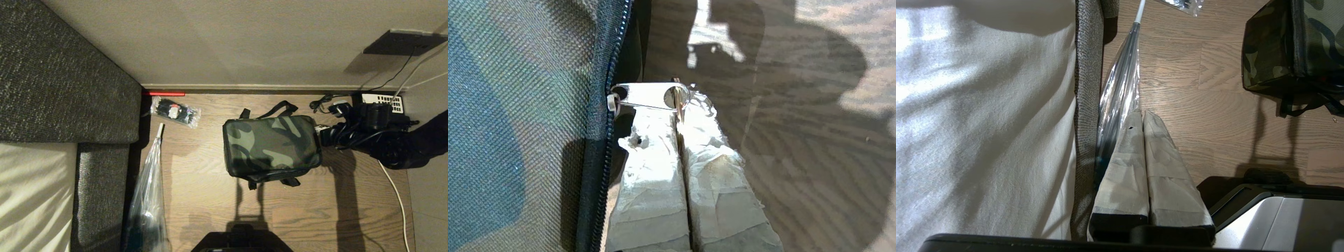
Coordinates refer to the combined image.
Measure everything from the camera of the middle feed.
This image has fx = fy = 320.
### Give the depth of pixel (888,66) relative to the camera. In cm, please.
Looks like 28 cm.

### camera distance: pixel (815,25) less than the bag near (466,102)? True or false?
False.

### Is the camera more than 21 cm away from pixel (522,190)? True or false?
False.

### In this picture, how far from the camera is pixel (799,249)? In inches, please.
Its depth is about 14 in.

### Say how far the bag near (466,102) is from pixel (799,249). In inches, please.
I get 13 in.

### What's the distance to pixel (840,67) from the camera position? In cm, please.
I'd say 28 cm.

